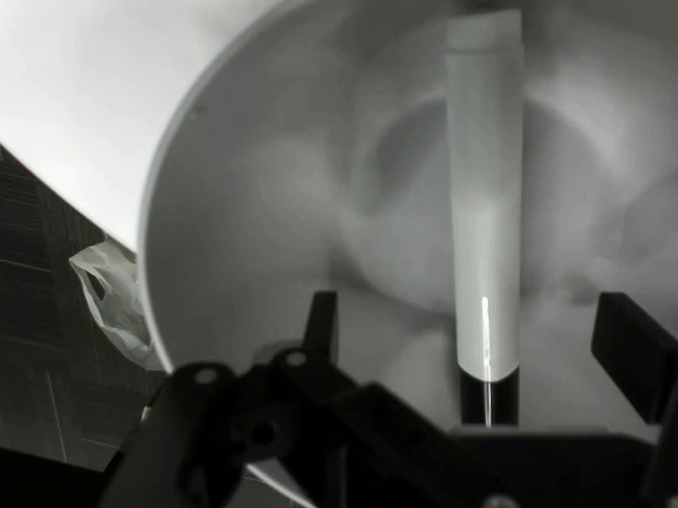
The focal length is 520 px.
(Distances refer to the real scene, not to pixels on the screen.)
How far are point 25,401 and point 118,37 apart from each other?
1718 mm

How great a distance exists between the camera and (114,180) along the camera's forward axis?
20.1cm

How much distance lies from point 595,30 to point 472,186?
0.164 feet

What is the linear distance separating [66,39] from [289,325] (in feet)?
0.392

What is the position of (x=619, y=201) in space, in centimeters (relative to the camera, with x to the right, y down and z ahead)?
(9.2, -1.7, 16.6)

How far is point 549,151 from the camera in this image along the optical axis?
16.3cm

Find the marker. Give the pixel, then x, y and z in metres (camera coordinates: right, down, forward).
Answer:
[488,212], at (0.044, -0.012, 0.150)

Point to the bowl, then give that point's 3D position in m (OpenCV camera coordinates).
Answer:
(244, 212), at (-0.027, -0.012, 0.149)

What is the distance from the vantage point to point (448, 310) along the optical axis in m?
0.201

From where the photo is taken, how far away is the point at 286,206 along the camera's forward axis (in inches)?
6.51

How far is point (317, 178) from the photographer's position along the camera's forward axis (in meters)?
0.170

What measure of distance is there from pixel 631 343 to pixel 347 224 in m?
0.098

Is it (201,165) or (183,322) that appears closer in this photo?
(201,165)

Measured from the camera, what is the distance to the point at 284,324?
177 mm

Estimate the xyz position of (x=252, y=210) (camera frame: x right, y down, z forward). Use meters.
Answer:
(-0.025, -0.013, 0.152)

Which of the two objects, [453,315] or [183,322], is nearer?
[183,322]

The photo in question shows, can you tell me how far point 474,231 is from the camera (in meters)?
0.154

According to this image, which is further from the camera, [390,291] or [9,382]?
[9,382]

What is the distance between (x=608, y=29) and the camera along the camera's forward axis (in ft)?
0.412
